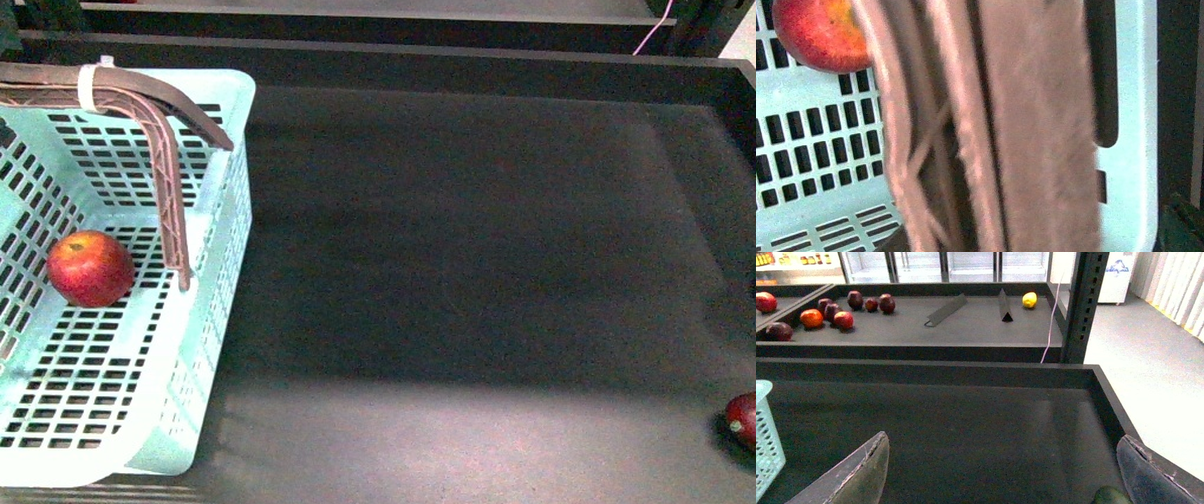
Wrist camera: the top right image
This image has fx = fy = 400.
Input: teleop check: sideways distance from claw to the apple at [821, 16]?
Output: Left by 13.0 cm
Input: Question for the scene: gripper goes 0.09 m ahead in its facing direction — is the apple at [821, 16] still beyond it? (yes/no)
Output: Yes
